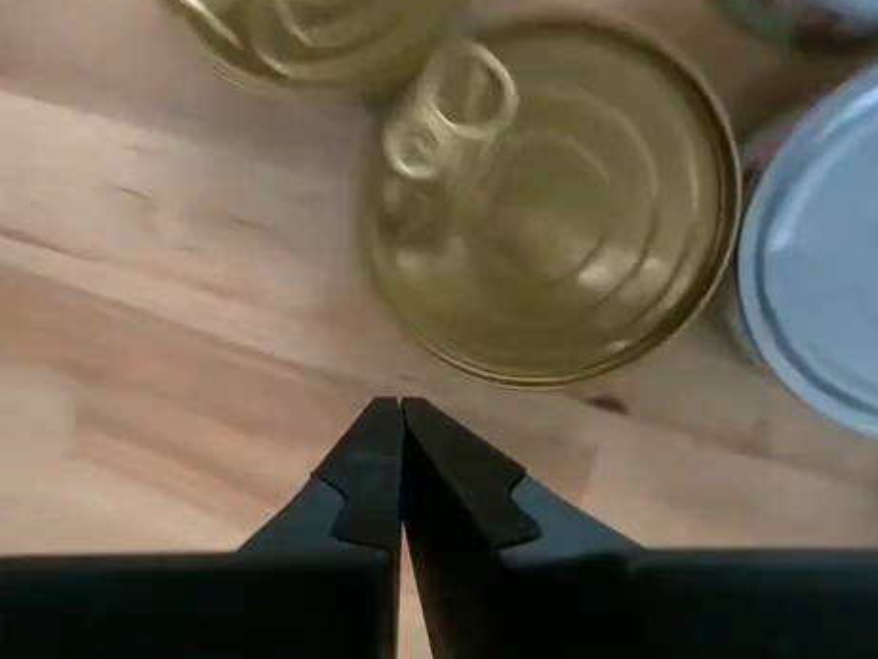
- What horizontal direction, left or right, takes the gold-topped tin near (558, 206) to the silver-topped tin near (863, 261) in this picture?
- Right.
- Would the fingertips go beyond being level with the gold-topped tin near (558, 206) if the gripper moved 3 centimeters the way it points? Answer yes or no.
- No.
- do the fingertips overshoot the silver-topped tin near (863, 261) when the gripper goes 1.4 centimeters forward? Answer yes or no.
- No.
